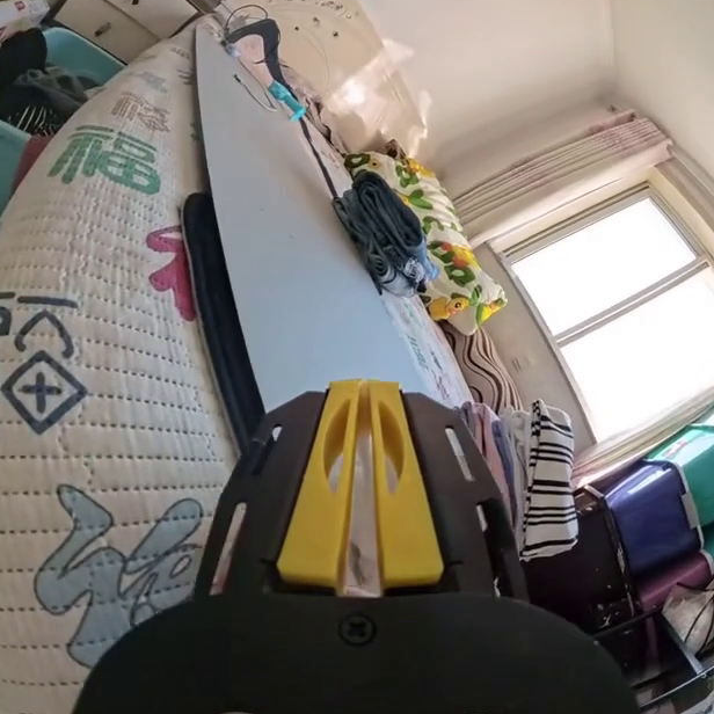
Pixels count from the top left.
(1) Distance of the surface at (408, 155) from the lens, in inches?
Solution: That's 106.1 inches.
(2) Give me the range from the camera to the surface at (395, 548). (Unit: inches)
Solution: Maybe 2.5 inches.
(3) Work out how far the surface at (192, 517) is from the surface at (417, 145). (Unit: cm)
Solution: Straight line: 333.3 centimetres.
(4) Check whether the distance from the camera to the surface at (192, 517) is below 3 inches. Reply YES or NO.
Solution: NO
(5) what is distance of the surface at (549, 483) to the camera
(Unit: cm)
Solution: Approximately 77.1 centimetres.
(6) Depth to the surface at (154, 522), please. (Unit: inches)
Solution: Close to 5.2 inches.
